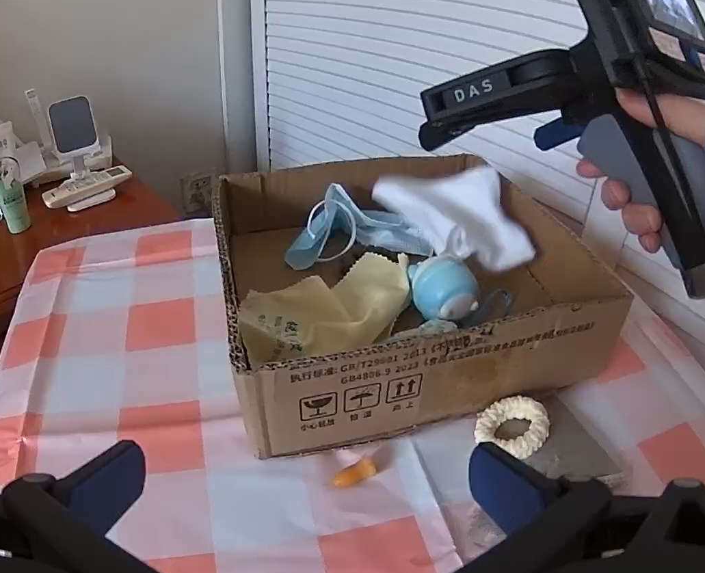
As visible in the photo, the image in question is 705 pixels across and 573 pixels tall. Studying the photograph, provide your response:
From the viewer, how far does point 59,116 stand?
0.607 meters

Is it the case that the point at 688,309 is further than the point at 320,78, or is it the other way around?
the point at 320,78

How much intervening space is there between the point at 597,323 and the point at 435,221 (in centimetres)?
14.1

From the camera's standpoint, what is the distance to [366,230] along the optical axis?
1.437 ft

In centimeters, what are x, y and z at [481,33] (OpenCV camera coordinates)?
(16.6, -31.6, 56.9)

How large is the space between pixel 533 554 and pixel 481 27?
63.4cm

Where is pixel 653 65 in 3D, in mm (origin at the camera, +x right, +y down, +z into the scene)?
(128, -94, 173)

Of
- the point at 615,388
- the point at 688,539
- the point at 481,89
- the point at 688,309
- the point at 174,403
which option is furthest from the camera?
the point at 688,309

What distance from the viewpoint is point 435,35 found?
625 mm

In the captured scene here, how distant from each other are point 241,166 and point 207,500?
94.5cm

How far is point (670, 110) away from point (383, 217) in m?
0.292

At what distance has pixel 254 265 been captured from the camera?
1.381 ft

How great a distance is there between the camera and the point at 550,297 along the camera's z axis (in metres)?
0.389

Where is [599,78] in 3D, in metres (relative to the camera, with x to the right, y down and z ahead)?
(0.117, -0.098, 0.206)

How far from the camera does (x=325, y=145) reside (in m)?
0.912

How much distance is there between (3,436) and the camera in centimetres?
27.2

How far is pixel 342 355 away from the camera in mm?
248

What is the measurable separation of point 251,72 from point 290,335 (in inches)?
33.00

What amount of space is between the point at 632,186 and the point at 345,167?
279mm

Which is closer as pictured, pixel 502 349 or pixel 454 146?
pixel 502 349

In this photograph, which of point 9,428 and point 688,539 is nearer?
point 688,539

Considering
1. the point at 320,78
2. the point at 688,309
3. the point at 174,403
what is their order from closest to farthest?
the point at 174,403, the point at 688,309, the point at 320,78

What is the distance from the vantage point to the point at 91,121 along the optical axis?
63.6 centimetres
